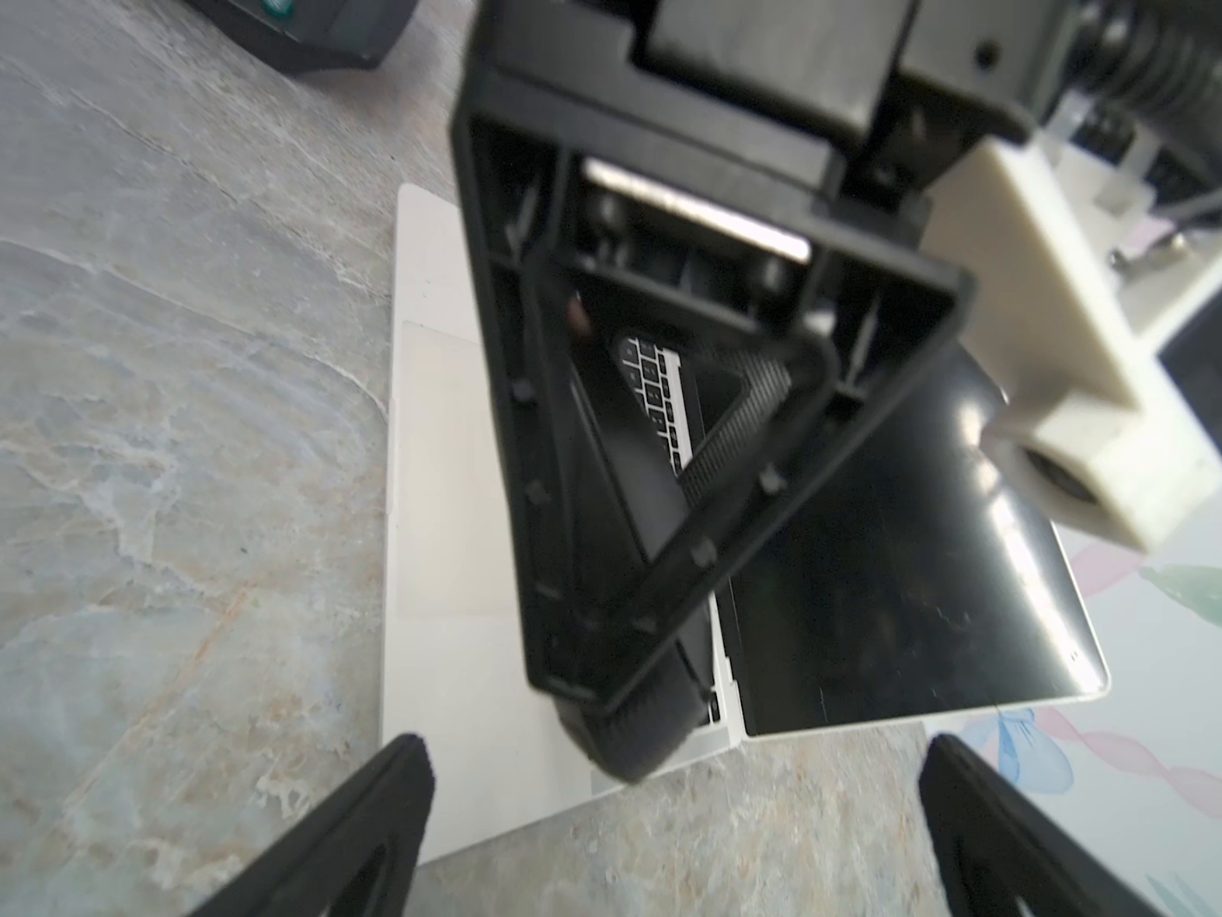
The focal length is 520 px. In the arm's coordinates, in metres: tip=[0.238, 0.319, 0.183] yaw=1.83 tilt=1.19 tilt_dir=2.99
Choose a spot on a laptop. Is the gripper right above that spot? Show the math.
Laptop: at (934, 619)
Going straight down, the gripper lands at: (651, 766)
Gap right in the picture ≈ 0.254 m
Gap up in the picture ≈ 0.087 m
Picture right, in the arm's axes = (cos(yaw), sin(yaw)) = (cos(1.83), sin(1.83)) = (-0.256, 0.967)
Picture up, in the arm's axes = (-sin(yaw), cos(yaw)) = (-0.967, -0.256)
Move = gap right × picture right + gap up × picture up = 0.254 × (-0.256, 0.967) + 0.087 × (-0.967, -0.256) = (-0.149, 0.223) m
Goal = tip + move = (0.238, 0.319) + (-0.149, 0.223) = (0.089, 0.542) m
Length of the move = √((-0.149)² + 0.223²) = 0.268 m
Lined up (within 0.02 m)? 0.268 ≥ 0.02, so no
